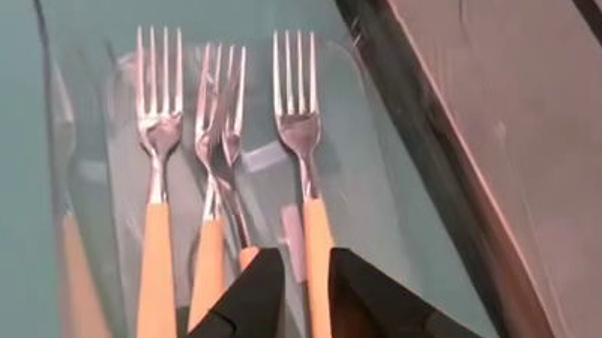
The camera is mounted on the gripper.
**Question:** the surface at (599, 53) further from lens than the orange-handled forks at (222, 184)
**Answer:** Yes

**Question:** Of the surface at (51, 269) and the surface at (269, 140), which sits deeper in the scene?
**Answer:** The surface at (269, 140) is further.

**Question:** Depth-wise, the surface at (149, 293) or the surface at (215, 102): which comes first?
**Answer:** The surface at (149, 293), it seems.

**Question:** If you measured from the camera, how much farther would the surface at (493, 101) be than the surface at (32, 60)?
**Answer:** It's 4.9 centimeters farther away.

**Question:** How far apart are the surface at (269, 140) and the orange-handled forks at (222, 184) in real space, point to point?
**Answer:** Just about 3.6 centimeters.

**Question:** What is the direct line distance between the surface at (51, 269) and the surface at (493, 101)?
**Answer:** Somewhere around 26.0 centimeters.

